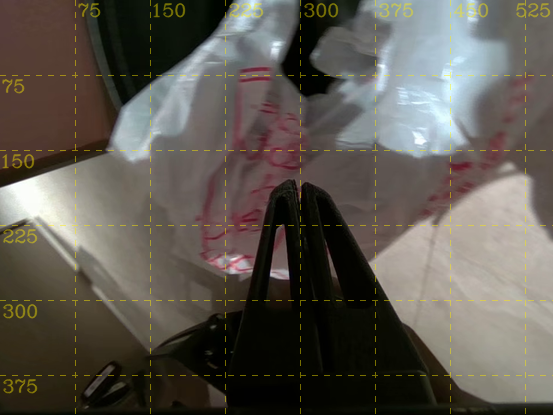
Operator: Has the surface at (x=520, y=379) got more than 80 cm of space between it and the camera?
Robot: No
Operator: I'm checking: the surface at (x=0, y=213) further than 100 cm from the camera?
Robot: Yes
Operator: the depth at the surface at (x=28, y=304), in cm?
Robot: 116.4 cm
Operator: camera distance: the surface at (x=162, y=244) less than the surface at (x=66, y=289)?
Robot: Yes
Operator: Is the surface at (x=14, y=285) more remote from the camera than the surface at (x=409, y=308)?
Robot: Yes
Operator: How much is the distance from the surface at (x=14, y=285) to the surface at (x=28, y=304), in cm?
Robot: 7.9 cm
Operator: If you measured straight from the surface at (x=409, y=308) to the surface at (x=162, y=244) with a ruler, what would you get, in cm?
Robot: 58.3 cm
